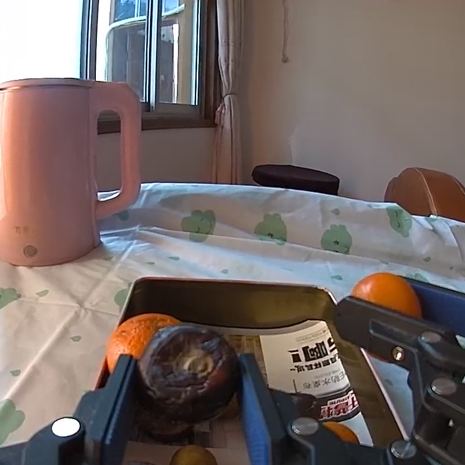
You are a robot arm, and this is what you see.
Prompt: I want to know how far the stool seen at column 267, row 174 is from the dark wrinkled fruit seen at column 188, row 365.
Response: 2134 millimeters

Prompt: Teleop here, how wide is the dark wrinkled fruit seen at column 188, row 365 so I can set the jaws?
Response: 33 millimeters

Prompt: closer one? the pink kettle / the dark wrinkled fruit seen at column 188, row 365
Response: The dark wrinkled fruit

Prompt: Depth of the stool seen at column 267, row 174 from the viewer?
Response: 2054 millimeters

